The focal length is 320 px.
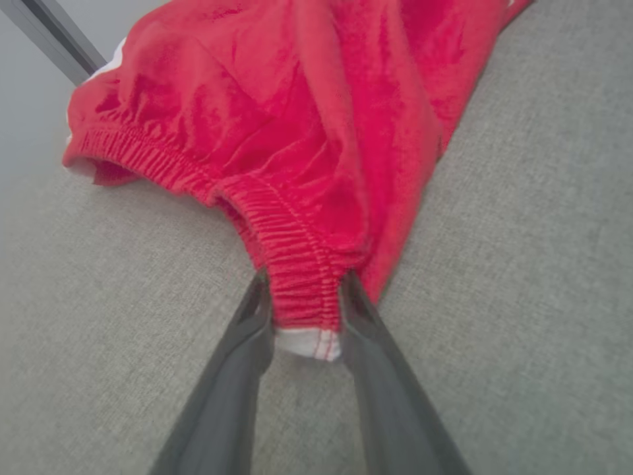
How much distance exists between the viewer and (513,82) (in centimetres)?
15.0

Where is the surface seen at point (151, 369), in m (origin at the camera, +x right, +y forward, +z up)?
(-0.064, 0.120, -0.051)

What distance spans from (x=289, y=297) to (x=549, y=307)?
87 millimetres

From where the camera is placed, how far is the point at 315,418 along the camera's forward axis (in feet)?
0.332

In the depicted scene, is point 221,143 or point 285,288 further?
point 221,143

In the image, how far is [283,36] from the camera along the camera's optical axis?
0.155 metres

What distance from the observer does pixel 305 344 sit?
0.100 metres

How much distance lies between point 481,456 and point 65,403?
0.153m

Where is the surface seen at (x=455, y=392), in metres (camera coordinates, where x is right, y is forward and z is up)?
(0.043, 0.099, -0.049)

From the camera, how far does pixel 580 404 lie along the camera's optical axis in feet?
0.307

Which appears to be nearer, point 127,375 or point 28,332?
point 127,375

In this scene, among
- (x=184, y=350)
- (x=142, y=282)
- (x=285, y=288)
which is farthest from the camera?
(x=142, y=282)

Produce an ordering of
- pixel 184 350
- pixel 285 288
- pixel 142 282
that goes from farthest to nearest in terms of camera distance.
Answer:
pixel 142 282 → pixel 184 350 → pixel 285 288

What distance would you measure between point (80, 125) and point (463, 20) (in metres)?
0.188

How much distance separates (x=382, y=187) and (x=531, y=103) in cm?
8.3

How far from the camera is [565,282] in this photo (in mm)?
109

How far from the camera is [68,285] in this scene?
15.4 centimetres

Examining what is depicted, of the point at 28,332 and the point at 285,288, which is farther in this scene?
the point at 28,332

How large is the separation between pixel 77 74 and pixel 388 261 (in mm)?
643

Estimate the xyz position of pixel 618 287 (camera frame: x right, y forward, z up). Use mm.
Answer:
(102, 107, -17)

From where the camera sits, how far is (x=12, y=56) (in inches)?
17.42

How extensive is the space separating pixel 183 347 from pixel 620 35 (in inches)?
9.68

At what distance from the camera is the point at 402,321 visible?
111 mm
